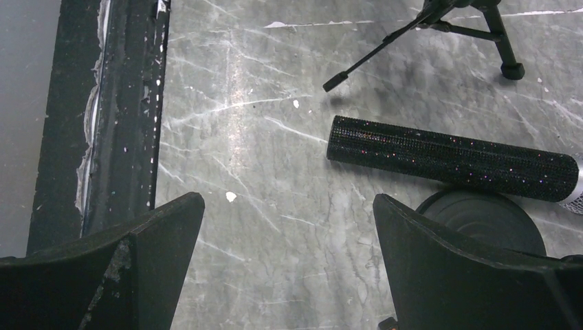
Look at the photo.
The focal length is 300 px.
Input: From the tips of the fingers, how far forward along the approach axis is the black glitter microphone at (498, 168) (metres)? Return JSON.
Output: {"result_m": 0.063}
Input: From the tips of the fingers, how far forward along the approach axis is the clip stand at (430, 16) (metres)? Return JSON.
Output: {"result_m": 0.172}
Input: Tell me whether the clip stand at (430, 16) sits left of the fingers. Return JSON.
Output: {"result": false}
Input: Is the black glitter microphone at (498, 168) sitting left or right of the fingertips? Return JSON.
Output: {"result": "right"}
